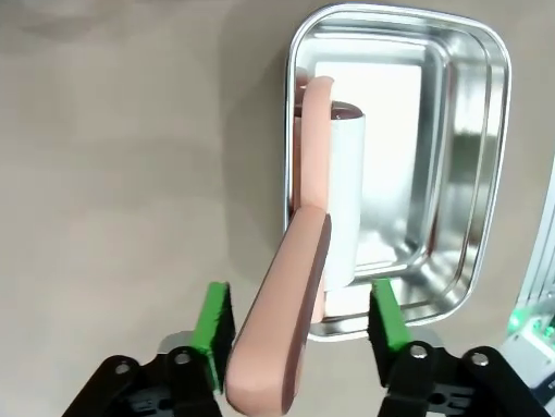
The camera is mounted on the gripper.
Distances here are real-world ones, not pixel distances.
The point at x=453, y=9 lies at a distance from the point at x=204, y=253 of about nine inches.
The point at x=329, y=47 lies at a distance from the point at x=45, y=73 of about seven inches.
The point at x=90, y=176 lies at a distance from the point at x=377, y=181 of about seven inches.
